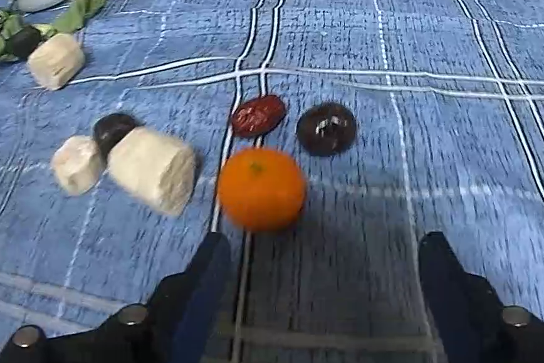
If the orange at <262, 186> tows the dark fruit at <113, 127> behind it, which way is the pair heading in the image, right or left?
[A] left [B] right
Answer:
[B]
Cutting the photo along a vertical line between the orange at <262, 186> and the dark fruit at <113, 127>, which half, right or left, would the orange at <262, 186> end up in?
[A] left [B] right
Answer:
[B]
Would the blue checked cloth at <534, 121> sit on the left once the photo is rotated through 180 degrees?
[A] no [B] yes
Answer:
[B]
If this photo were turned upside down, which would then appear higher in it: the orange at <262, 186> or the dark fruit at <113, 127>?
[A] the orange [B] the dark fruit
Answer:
[A]
